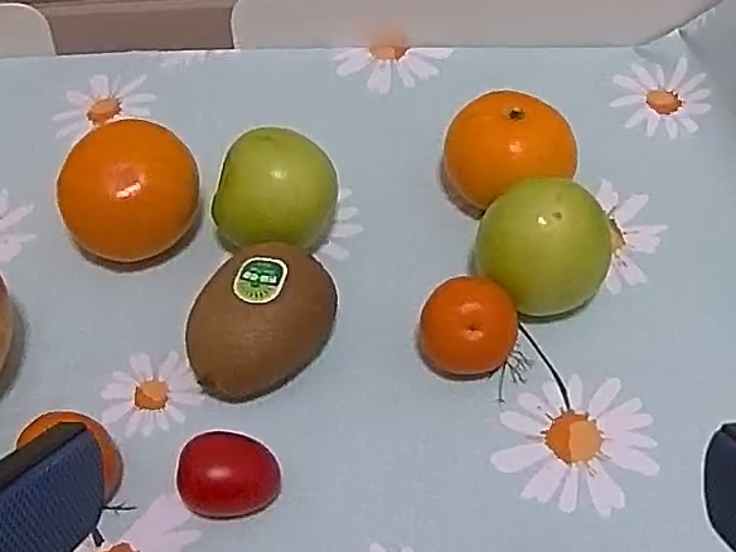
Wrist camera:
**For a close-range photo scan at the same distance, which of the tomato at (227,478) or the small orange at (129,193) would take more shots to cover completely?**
the small orange

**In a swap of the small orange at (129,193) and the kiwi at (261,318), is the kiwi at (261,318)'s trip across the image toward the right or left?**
left

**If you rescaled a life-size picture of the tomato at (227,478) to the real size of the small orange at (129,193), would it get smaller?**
no

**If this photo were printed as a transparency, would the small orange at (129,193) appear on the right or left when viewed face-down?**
right

